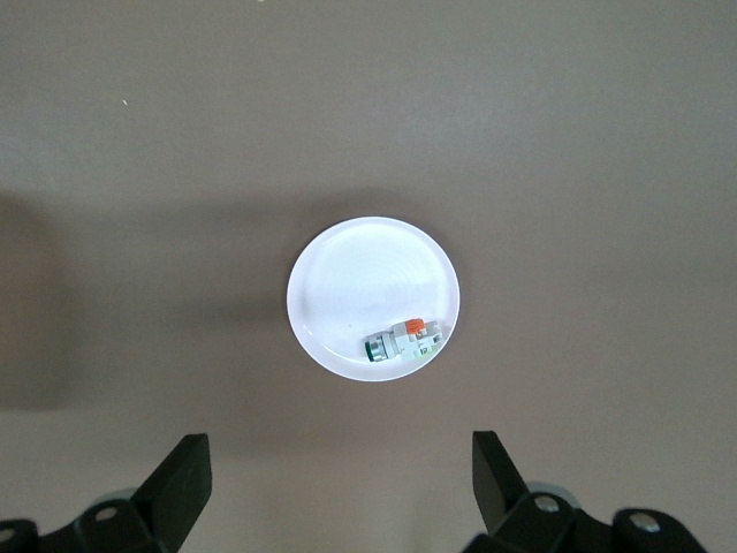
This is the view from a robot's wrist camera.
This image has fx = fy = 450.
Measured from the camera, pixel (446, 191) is 464 mm away.
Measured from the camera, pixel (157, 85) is 435 mm away.
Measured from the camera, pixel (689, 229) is 475 mm away.
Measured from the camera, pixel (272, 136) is 448 mm away.
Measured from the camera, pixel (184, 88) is 436 mm away.
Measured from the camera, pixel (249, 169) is 456 mm away.
